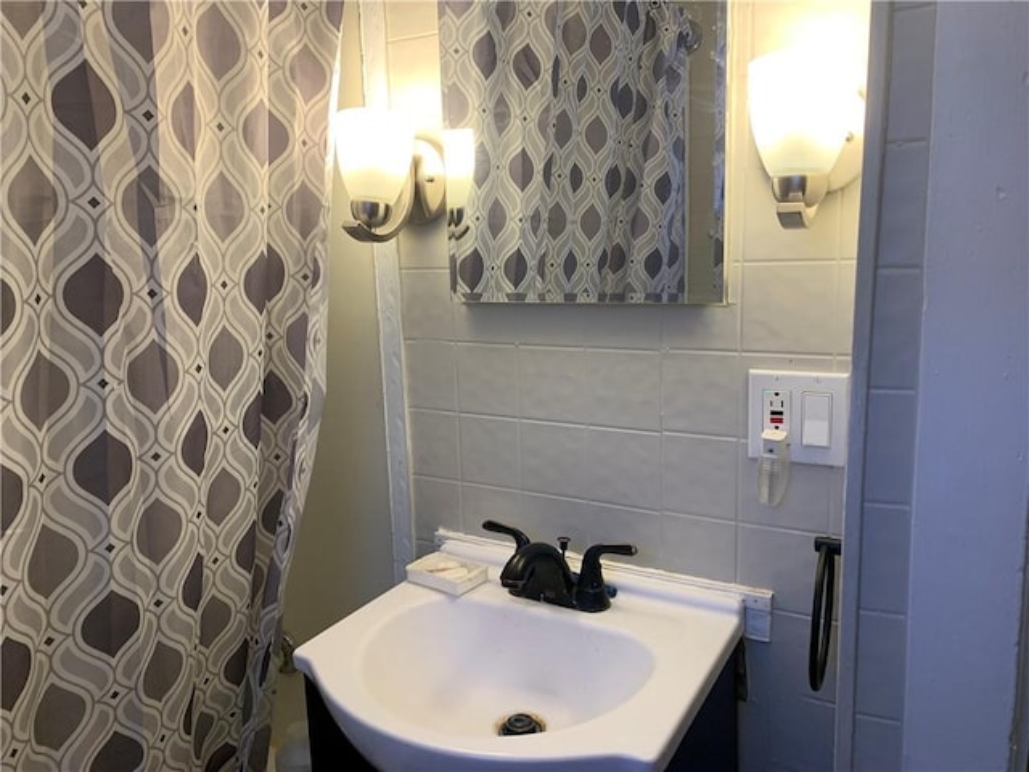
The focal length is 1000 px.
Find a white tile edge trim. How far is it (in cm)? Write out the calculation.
Position in the image: (629, 573)
Edges: (436, 534), (770, 608)
Span in pixels = sqrt((770 - 436)**2 + (608 - 534)**2) = 342 px
True span ~ 44.4 cm
Depth = focal length * true span / span in pixels = 1000 * 44.4 / 342 = 129.8 cm
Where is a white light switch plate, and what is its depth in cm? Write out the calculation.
Position in the image: (796, 412)
Edges: (748, 383), (846, 436)
Span in pixels = sqrt((846 - 748)**2 + (436 - 383)**2) = 111 px
True span ~ 13.1 cm
Depth = focal length * true span / span in pixels = 1000 * 13.1 / 111 = 118.0 cm
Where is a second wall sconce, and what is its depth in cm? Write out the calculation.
Position in the image: (804, 129)
Edges: (798, 49), (807, 225)
Span in pixels = sqrt((807 - 798)**2 + (225 - 49)**2) = 176 px
True span ~ 19.3 cm
Depth = focal length * true span / span in pixels = 1000 * 19.3 / 176 = 109.7 cm
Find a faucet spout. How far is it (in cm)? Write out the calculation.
Position in the image: (539, 574)
Edges: (508, 560), (573, 591)
Span in pixels = sqrt((573 - 508)**2 + (591 - 560)**2) = 72 px
True span ~ 9.0 cm
Depth = focal length * true span / span in pixels = 1000 * 9.0 / 72 = 125.0 cm
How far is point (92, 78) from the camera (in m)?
1.019
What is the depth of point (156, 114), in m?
1.075
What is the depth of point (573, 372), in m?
1.327
